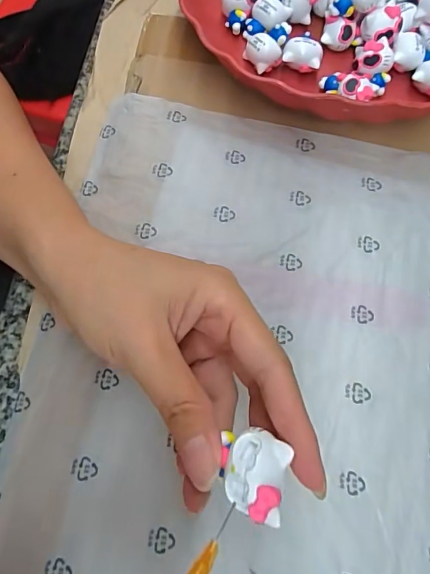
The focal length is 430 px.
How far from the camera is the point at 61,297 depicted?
0.597 feet

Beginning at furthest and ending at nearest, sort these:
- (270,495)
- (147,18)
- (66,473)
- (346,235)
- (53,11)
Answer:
(53,11)
(147,18)
(346,235)
(66,473)
(270,495)

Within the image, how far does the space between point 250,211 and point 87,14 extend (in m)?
0.394

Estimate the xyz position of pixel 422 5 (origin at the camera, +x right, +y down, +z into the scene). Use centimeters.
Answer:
(13.9, -18.5, 25.3)

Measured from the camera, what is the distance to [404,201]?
0.846ft

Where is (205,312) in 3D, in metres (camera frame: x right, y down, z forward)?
(-0.004, 0.007, 0.182)

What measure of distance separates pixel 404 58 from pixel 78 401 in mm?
278

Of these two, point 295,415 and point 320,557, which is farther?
point 320,557

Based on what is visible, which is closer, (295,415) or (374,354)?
(295,415)

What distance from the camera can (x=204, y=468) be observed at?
17.2cm

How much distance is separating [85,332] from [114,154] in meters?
0.121

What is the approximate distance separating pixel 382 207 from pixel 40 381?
0.690 feet

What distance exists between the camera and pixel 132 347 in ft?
0.570

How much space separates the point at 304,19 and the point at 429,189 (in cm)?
14.1

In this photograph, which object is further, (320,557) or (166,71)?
(166,71)

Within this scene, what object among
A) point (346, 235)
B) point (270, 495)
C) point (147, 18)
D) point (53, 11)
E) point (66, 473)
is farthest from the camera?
point (53, 11)

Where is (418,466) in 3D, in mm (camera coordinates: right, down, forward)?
(97, 79, 242)

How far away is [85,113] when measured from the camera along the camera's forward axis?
266 mm

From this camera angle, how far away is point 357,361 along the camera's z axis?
9.68 inches

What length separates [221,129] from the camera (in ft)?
0.852

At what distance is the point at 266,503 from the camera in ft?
0.546

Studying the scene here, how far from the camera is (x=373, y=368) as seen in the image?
9.68 inches

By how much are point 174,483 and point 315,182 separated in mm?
171
